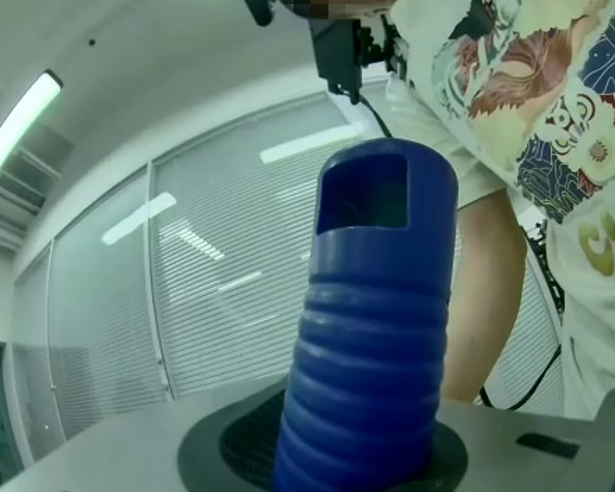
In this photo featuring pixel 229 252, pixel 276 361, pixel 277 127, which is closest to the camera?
pixel 276 361

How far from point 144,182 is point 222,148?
563 mm

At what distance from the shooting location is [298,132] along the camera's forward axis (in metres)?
1.115

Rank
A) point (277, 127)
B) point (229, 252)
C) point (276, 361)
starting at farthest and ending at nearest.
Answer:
point (277, 127) > point (229, 252) > point (276, 361)

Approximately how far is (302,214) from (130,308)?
1015mm

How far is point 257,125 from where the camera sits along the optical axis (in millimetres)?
1176

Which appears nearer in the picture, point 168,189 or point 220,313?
point 220,313

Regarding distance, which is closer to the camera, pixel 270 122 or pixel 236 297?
pixel 236 297

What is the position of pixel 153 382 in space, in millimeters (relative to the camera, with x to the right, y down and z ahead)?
(-753, 632, 755)

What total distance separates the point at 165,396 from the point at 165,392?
21 mm

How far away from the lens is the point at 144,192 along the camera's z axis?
3.688 ft

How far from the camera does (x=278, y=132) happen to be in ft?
3.717

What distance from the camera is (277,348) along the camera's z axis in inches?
30.28

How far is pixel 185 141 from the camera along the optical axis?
1214 millimetres

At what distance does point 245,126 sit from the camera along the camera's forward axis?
1.185 m

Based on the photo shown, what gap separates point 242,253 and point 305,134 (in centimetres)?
72.1

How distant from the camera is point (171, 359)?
2.603 ft

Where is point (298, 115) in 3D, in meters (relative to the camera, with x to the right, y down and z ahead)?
(-0.055, -0.774, 1.164)

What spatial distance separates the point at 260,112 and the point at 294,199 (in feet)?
2.303

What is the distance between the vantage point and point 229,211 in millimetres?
997

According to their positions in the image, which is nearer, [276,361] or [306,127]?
[276,361]

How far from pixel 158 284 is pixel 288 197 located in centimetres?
77.6

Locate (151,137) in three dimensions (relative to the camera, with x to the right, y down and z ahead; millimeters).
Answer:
(-1118, -813, 1273)
